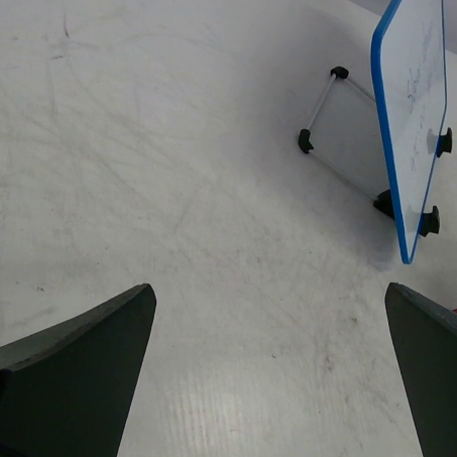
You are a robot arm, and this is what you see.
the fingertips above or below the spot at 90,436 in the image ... above
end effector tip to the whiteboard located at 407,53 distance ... 25.3 centimetres
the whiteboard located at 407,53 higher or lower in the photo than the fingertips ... higher
